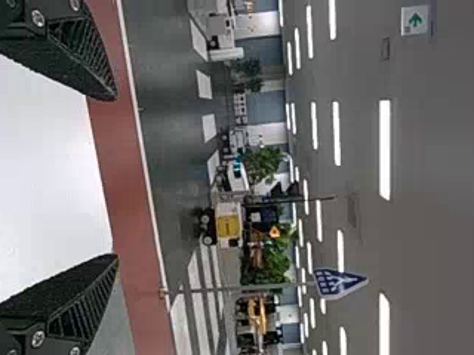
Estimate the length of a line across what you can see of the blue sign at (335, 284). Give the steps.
Real size ≈ 43.7 cm
Edge pixels: (316, 284), (365, 284)
Size in pixels = 365 - 316 = 49 px
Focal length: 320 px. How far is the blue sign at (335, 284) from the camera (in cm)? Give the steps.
Distance from the camera = focal length × real size / size in pixels = 320 × 43.7 / 49 = 285.4 cm
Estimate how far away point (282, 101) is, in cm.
1397.2
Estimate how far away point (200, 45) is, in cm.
727.3
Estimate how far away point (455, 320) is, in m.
2.777
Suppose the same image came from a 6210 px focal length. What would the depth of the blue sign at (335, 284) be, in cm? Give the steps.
Distance from the camera = focal length × real size / size in pixels = 6210 × 43.7 / 49 = 5538.3 cm
